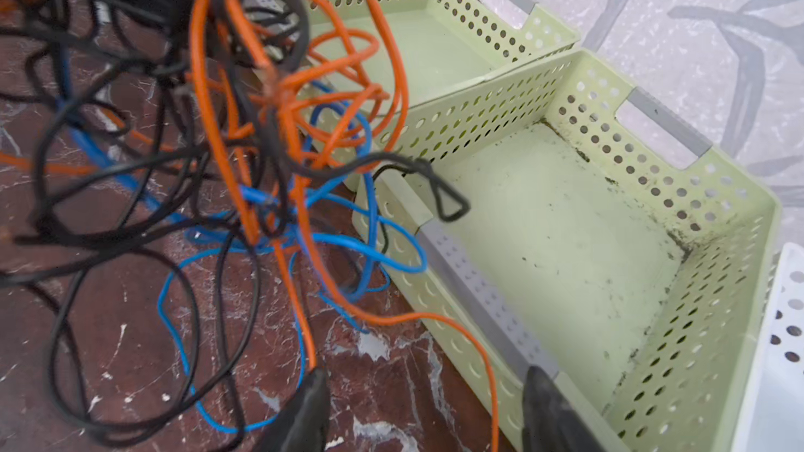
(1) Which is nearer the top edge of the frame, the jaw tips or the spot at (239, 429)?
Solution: the jaw tips
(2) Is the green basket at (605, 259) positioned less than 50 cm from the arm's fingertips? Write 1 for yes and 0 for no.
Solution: 1
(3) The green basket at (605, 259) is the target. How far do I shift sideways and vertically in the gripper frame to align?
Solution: right by 15.1 cm, then down by 11.3 cm
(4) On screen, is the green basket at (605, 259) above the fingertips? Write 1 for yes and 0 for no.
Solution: 1
